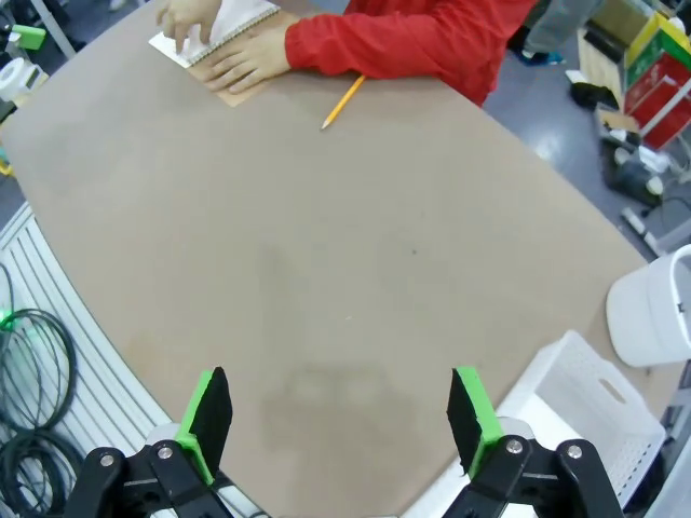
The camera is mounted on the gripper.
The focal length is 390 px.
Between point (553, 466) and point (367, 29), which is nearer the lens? point (553, 466)
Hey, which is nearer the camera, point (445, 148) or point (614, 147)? point (445, 148)
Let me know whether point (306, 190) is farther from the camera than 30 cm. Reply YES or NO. YES
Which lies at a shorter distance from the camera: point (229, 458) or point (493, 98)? point (229, 458)
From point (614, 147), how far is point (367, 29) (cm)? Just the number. 177.8
